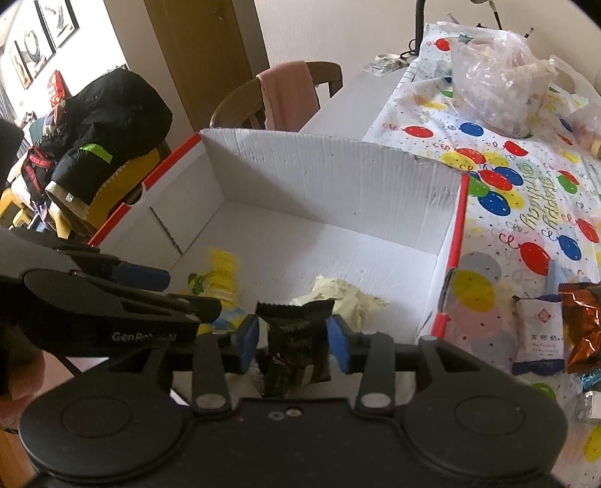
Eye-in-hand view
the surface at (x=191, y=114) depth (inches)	68.6
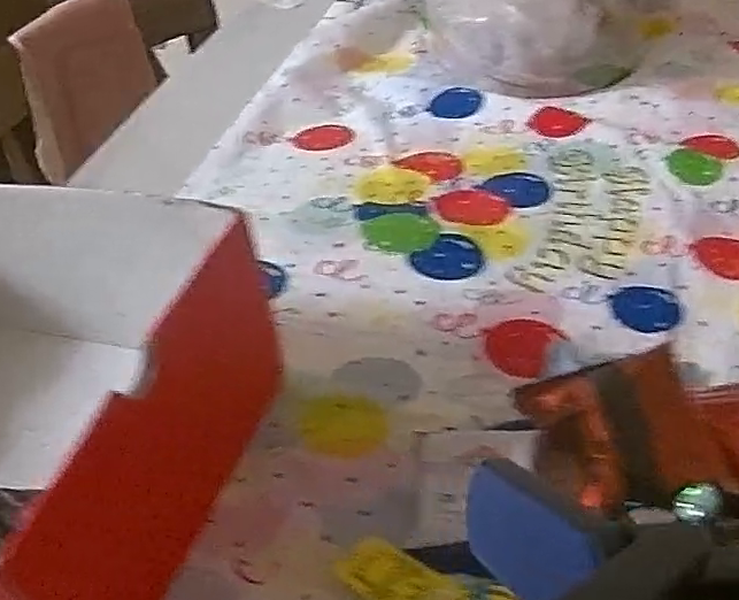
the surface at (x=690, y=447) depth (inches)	12.2
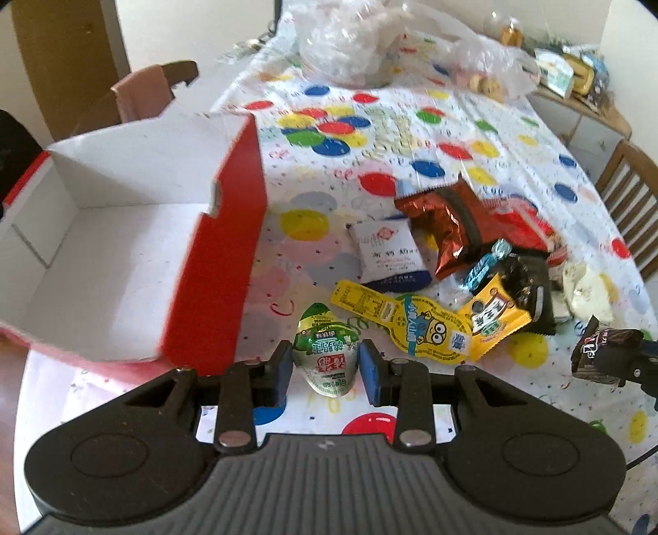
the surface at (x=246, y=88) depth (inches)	17.6
